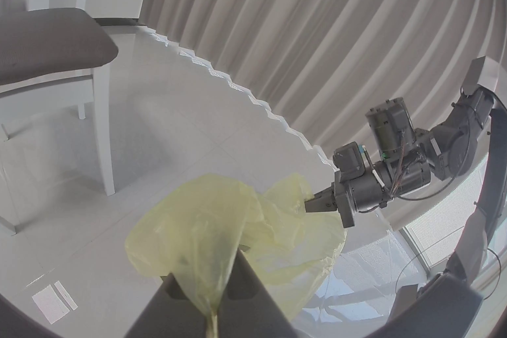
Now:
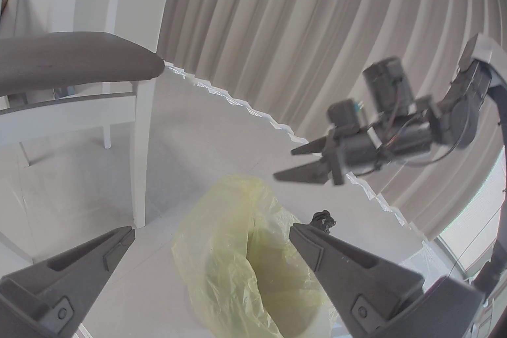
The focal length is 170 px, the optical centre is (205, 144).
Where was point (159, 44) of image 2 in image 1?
[142, 11]
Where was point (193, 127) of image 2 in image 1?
[169, 98]
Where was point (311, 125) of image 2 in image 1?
[289, 103]
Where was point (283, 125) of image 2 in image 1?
[261, 101]
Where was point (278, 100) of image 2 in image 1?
[259, 76]
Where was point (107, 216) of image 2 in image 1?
[81, 184]
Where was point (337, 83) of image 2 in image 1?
[319, 66]
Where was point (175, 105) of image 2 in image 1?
[153, 75]
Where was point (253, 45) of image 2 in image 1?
[239, 17]
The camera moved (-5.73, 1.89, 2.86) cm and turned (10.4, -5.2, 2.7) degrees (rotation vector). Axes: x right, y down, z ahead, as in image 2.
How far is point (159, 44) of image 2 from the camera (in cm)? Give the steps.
Same point in image 1: (142, 11)
Lens distortion: too large to triangulate
Estimated depth ≈ 193.0 cm
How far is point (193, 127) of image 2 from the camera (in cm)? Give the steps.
Same point in image 1: (169, 98)
Lens distortion: small
Without the rotation = (169, 98) rotated by (-10.4, 5.2, -2.7) degrees = (184, 132)
Parallax in x = 184 − 193 = -9 px, too small to triangulate
Estimated depth ≈ 97.5 cm
